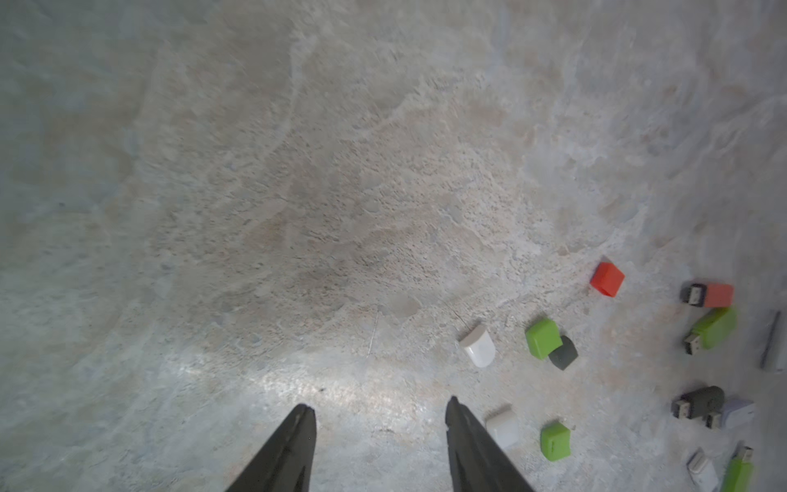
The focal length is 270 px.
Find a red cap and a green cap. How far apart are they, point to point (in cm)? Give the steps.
Red cap: at (608, 279), depth ≈ 17.3 cm
Green cap: at (555, 441), depth ≈ 17.8 cm
Gap across the image ≈ 10.4 cm
Depth gap = 17.8 − 17.3 = 0.5 cm
Distance = √(gap across the image² + depth gap²) = √(10.4² + 0.5²) = 10.4 cm
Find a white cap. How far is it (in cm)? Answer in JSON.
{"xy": [504, 430], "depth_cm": 17.0}
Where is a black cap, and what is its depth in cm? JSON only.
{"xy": [562, 351], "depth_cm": 17.1}
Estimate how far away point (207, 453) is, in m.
0.12
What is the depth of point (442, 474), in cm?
16.2
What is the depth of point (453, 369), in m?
0.15
